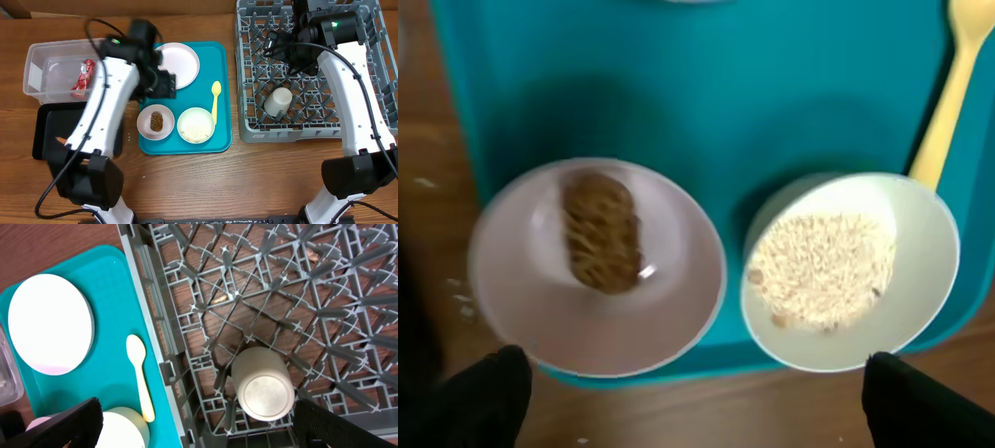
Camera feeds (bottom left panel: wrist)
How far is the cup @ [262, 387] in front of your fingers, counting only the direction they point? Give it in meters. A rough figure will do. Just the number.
0.09

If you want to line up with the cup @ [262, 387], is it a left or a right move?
right

